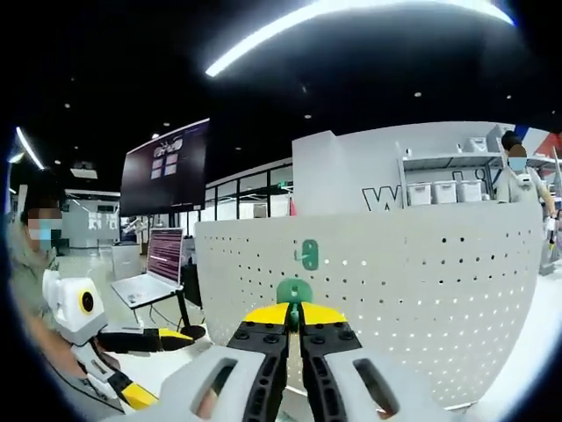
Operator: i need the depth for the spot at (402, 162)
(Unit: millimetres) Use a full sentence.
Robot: Measured from the camera, the spot at (402, 162) is 1763 millimetres away.
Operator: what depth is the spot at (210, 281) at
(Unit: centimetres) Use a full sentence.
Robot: The estimated depth of the spot at (210, 281) from the camera is 40.8 centimetres.
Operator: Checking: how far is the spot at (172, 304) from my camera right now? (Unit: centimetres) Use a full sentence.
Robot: The camera sees the spot at (172, 304) at a depth of 183.4 centimetres.
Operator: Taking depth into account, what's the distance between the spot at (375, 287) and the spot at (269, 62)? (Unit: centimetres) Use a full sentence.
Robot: The vector from the spot at (375, 287) to the spot at (269, 62) has a length of 225.6 centimetres.
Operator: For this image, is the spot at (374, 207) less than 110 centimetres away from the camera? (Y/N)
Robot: N
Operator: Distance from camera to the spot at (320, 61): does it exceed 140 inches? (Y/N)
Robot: N
